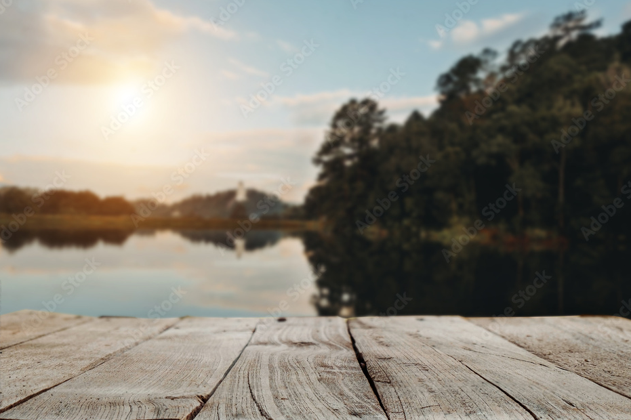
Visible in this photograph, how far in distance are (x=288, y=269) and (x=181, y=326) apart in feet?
79.1

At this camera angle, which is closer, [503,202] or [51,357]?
[51,357]

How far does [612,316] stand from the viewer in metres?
2.00

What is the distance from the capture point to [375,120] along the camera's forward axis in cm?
4226

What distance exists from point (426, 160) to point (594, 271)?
1425 cm

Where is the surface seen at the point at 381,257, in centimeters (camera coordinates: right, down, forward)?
(435, 313, 3102)

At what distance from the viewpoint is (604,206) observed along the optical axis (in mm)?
29978

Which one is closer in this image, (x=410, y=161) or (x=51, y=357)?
(x=51, y=357)

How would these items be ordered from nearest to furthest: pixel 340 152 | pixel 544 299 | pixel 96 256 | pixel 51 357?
pixel 51 357 → pixel 544 299 → pixel 96 256 → pixel 340 152

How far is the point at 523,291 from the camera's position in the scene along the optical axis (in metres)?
18.9

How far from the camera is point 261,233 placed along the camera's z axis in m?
67.8

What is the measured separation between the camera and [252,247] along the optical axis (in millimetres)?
46573

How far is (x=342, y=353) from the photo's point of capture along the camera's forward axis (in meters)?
1.38

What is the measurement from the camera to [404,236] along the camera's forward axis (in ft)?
125

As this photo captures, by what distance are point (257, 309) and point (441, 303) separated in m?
6.04

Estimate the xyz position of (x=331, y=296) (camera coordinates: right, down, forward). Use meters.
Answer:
(0.65, 3.43, 18.76)

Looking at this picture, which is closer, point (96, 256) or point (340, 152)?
point (96, 256)

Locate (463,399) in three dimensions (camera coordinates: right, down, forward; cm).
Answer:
(31, 39, 97)

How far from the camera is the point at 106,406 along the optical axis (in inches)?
36.6

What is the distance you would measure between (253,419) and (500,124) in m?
35.8

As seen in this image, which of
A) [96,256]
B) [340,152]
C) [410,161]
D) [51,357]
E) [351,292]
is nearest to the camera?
[51,357]

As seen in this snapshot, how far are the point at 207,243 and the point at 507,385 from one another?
4451 centimetres

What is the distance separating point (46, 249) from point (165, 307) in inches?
852
